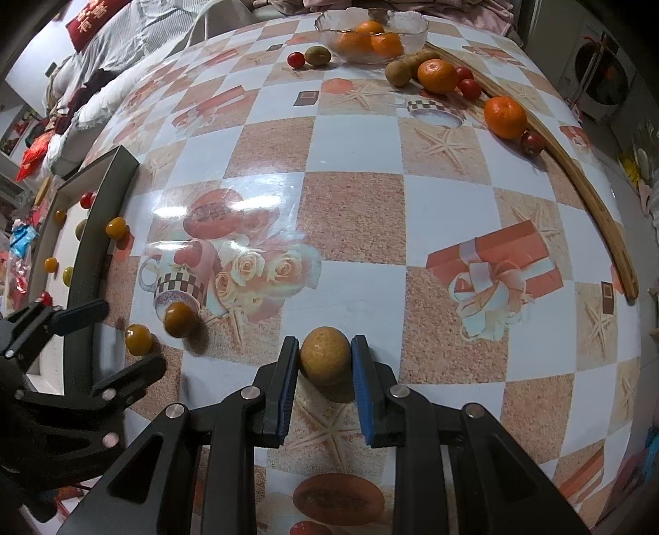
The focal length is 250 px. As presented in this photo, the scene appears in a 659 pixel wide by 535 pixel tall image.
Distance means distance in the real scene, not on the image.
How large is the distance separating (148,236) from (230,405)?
0.17 m

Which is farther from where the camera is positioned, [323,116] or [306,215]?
[323,116]

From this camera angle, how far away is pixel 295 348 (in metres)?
0.11

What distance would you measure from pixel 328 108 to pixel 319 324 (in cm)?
17.4

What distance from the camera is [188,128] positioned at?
0.20 meters

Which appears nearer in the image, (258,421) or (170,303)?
(258,421)

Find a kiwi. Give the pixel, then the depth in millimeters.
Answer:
(325, 354), 106 millimeters

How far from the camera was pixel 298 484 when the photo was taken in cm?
11.1

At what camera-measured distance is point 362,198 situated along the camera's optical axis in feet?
0.49

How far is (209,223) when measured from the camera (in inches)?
6.43

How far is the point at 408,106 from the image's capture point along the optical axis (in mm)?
167

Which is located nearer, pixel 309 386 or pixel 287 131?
pixel 309 386

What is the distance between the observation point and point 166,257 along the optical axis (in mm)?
163

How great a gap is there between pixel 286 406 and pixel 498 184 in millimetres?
186

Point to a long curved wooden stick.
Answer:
(577,181)

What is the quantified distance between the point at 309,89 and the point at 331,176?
0.12 meters

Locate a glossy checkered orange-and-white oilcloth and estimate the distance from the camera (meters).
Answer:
(354, 144), 0.162 meters

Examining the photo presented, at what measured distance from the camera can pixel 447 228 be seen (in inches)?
5.37

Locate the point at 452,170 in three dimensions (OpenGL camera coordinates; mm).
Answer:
(89, 75, -146)

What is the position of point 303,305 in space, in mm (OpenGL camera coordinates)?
(-11, -13, -138)
